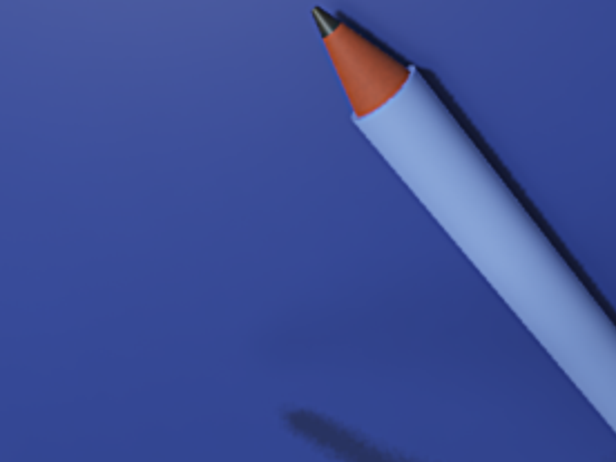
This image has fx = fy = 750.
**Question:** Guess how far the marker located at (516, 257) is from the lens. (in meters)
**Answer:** Estimated at 0.131 m.

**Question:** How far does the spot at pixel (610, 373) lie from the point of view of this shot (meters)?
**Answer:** 0.141 m or so.

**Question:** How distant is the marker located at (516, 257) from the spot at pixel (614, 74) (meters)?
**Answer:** Just about 0.035 m.

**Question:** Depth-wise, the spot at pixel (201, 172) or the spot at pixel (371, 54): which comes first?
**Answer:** The spot at pixel (371, 54) is nearer the lens.

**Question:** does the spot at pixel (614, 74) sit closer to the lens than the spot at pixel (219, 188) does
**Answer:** yep

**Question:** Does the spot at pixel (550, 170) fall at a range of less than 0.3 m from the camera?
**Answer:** yep

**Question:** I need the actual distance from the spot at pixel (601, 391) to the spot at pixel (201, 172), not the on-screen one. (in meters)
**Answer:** Looks like 0.089 m.

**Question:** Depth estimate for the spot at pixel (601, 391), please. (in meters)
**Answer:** 0.143 m, roughly.

